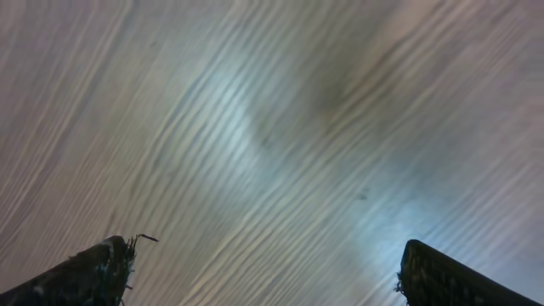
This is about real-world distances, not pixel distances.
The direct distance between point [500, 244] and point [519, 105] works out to 14.2 cm.
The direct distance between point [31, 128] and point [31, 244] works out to 14.2 cm.
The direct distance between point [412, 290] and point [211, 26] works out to 25.2 cm.
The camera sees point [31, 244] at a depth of 32.6 cm.
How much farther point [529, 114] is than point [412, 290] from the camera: 16.2 cm.
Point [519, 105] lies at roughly 25.1 cm from the camera.
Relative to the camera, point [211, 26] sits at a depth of 25.5 cm.
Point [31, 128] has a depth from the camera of 29.2 cm.
